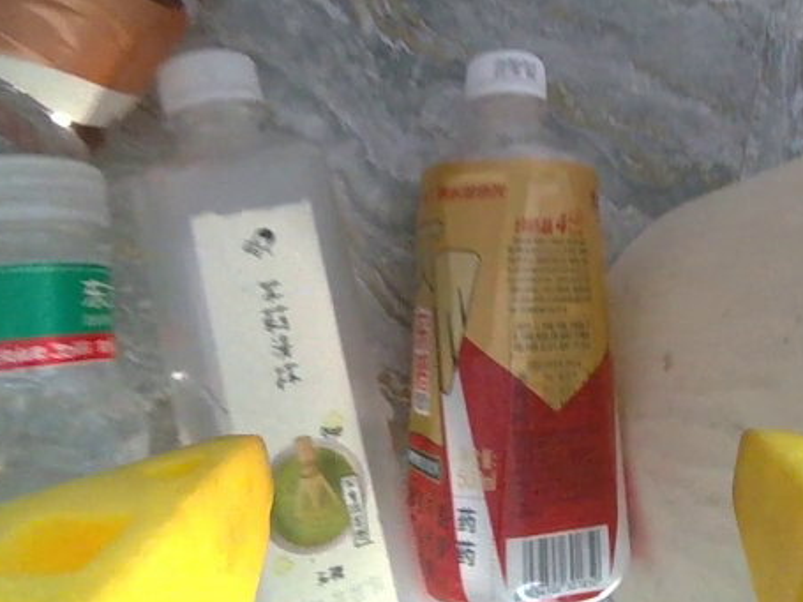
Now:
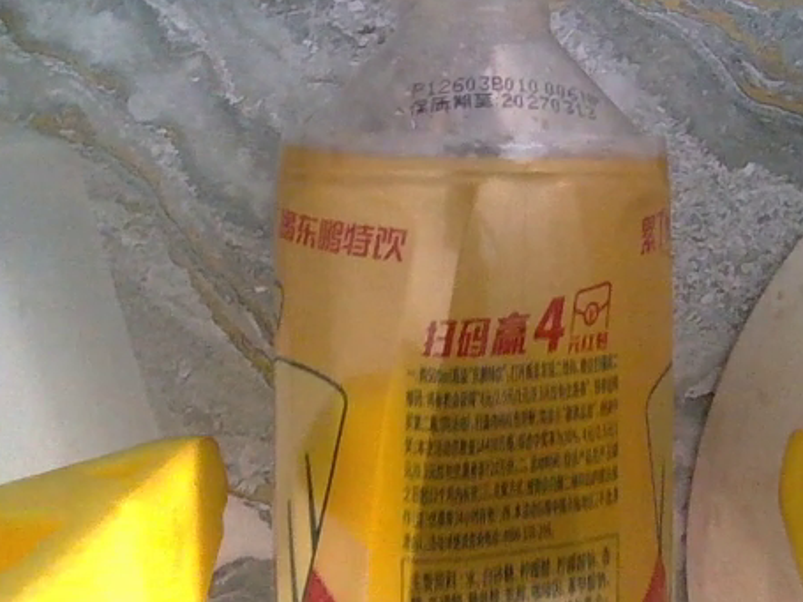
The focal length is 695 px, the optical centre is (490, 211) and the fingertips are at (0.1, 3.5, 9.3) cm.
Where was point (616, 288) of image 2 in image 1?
[584, 213]
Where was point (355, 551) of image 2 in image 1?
[486, 320]
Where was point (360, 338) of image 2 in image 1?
[485, 230]
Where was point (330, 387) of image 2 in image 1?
[471, 254]
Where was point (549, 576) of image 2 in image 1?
[567, 330]
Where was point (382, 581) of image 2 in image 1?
[500, 329]
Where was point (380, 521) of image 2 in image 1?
[498, 303]
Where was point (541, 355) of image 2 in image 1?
[558, 235]
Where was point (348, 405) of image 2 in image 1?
[481, 259]
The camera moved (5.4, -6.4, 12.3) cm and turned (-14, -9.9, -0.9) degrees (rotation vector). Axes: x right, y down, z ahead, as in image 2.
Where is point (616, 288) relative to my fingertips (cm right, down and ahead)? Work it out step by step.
Match in image 1: (584, 213)
Lens distortion: small
Without the rotation = (584, 213) rotated by (14, 9.9, 0.9) degrees = (717, 39)
Shift in y = 39 - 288 = -249 px
Pixels from centre = 39 - 211 = -172 px
Depth = (focal length * move down - pixels from centre * move ahead) / shift = (695 * (-6.4) - (-172) * 12.3) / (-249) = (-4448 - (-2115.6)) / (-249) = -2332.4 / (-249) = 9.4 cm
Right of the camera = (x - centre x) * depth / focal length = (616 - 490) * 9.4 / 695 = 1.7 cm
Down from the camera = (y - centre y) * depth / focal length = (288 - 211) * 9.4 / 695 = 1.0 cm
From the fingertips = (right, down, depth) - fingertips = (1.7, 1.0, 9.4) - (0.1, 3.5, 9.3) = (1.6, -2.5, 0.1) cm
Would the fingertips close on that exact spot? no
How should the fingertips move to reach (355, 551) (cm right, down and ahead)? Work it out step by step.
Match in image 1: (486, 320)
Lens distortion: small
Without the rotation = (486, 320) rotated by (14, 9.9, 0.9) degrees = (607, 150)
Shift in y = 150 - 551 = -401 px
Pixels from centre = 150 - 211 = -61 px
Depth = (focal length * move down - pixels from centre * move ahead) / shift = (695 * (-6.4) - (-61) * 12.3) / (-401) = (-4448 - (-750.3)) / (-401) = -3697.7 / (-401) = 9.2 cm
Right of the camera = (x - centre x) * depth / focal length = (355 - 490) * 9.2 / 695 = -1.8 cm
Down from the camera = (y - centre y) * depth / focal length = (551 - 211) * 9.2 / 695 = 4.5 cm
From the fingertips = (right, down, depth) - fingertips = (-1.8, 4.5, 9.2) - (0.1, 3.5, 9.3) = (-1.9, 1.0, -0.1) cm
Would the fingertips close on that exact spot? yes
